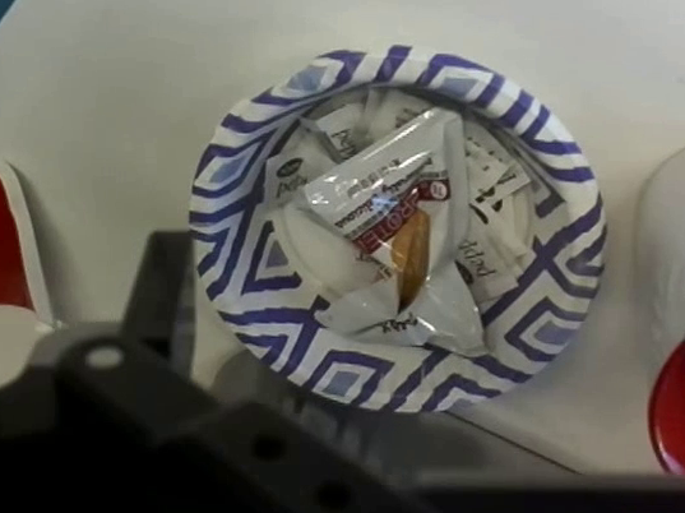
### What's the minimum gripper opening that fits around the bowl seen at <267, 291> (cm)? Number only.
15

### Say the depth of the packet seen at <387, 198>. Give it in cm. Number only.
34

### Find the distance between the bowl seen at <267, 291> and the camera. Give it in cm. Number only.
37

